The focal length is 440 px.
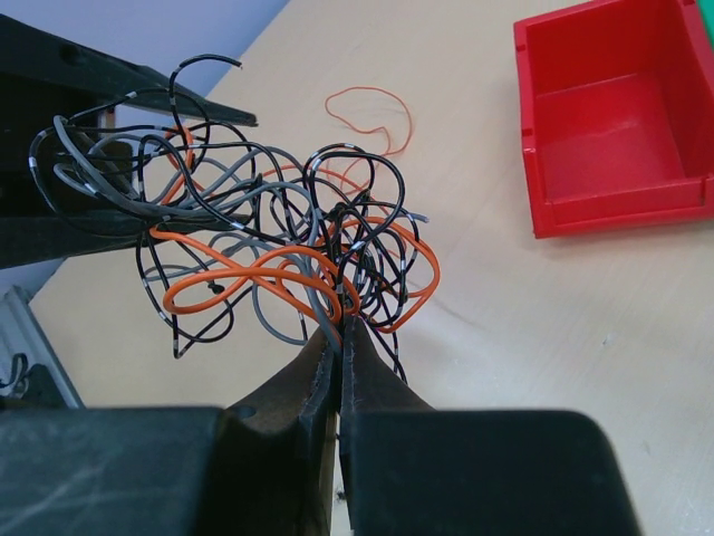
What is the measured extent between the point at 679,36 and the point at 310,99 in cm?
38.3

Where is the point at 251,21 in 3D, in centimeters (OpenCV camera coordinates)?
(-18.4, -42.5, 74.6)

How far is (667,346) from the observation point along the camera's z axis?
0.28 metres

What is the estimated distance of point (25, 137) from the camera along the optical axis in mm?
194

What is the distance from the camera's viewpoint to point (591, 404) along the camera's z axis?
28.5cm

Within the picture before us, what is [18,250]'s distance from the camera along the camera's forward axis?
183mm

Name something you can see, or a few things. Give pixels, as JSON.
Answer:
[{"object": "loose thin orange wire", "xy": [368, 112]}]

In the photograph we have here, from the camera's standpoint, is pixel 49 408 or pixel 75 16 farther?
pixel 75 16

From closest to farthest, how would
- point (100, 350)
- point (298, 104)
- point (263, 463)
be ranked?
1. point (263, 463)
2. point (100, 350)
3. point (298, 104)

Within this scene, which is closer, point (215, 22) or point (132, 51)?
point (132, 51)

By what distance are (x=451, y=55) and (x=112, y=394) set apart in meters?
0.52

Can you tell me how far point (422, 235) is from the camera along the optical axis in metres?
0.40

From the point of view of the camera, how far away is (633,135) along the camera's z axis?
356 mm

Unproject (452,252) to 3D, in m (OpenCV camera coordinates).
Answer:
(0.080, -0.016, 0.377)

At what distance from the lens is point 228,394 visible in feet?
1.33

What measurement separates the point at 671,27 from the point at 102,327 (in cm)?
62.8

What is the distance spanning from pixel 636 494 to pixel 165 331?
43.9cm

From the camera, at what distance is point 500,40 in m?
0.47
